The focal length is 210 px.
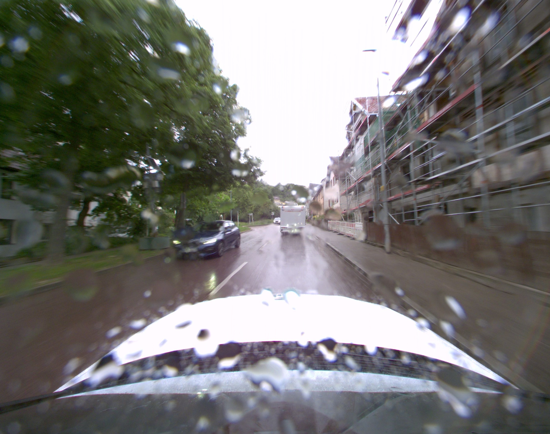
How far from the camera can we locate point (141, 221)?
654 inches

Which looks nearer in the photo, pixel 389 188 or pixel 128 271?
pixel 128 271

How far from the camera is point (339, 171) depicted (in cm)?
2309

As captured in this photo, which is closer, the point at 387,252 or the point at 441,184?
the point at 387,252

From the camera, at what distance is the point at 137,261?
6897 mm

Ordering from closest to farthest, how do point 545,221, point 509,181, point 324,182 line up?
point 545,221 < point 509,181 < point 324,182

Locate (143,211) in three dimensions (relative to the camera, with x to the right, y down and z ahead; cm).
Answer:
(-1192, -36, 1808)

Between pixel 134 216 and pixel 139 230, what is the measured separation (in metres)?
1.28

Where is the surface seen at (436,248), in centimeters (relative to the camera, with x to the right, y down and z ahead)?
(417, 85, 544)

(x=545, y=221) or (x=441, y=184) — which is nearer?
(x=545, y=221)

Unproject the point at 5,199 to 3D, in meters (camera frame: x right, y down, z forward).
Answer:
(-15.28, -0.91, 11.49)

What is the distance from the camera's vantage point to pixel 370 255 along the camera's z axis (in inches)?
291

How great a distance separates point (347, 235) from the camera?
49.3ft

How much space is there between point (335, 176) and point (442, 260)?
75.3ft

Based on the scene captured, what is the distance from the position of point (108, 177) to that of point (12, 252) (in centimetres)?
820

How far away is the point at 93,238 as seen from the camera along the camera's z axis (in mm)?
11955

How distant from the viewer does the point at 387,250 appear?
305 inches

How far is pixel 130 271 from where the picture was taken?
6.01 m

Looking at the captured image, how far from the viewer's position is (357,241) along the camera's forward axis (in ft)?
36.8

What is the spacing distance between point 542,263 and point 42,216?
894 inches

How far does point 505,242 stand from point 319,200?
43.3 metres

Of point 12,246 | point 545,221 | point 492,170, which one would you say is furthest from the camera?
point 12,246

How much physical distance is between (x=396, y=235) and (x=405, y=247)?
1.84ft
